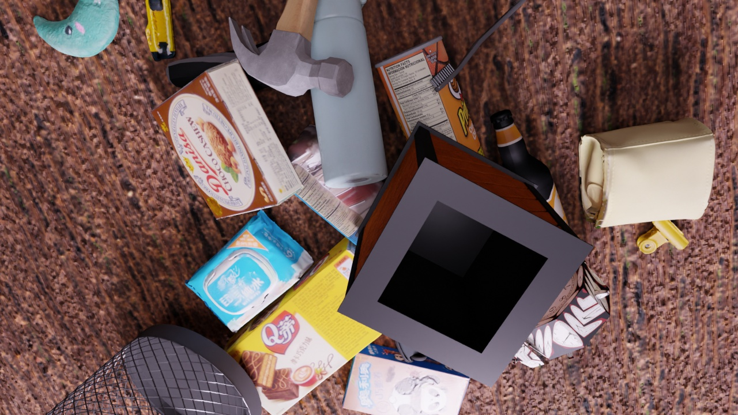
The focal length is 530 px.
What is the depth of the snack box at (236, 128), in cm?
56.6
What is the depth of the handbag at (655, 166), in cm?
58.2
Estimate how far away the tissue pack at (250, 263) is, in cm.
64.2
